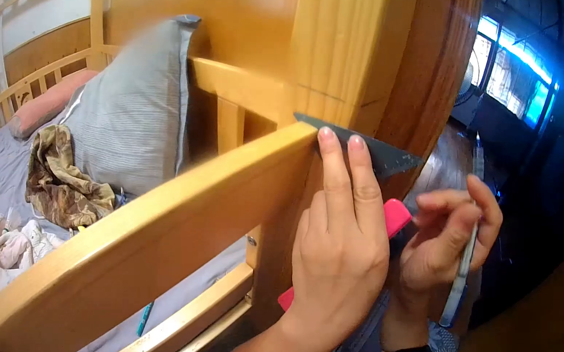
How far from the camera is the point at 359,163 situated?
0.150 metres

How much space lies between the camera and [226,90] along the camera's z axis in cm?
35.1

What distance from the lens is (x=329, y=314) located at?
133 mm

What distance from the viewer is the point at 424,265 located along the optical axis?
0.141 m

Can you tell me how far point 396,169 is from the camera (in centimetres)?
14.7

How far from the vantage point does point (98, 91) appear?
17.33 inches

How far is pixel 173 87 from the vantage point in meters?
0.370
